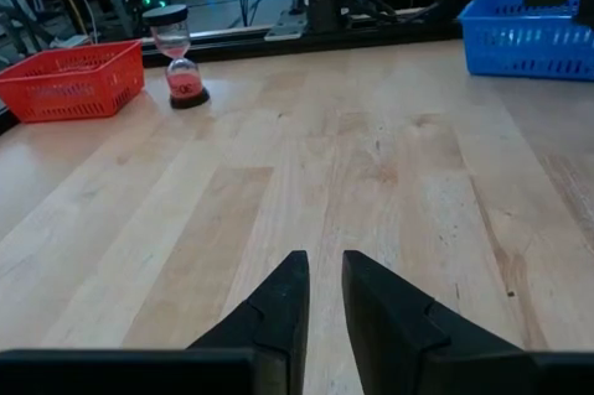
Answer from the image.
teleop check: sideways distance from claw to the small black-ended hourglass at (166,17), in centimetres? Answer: 12.8 cm left
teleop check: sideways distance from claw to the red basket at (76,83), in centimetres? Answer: 23.7 cm left
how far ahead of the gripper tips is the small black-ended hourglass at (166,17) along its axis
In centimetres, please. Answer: 33.4 cm
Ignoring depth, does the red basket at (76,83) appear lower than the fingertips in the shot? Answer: no
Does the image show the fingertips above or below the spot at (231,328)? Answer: above
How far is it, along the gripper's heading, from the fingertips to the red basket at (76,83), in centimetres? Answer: 35.0 cm
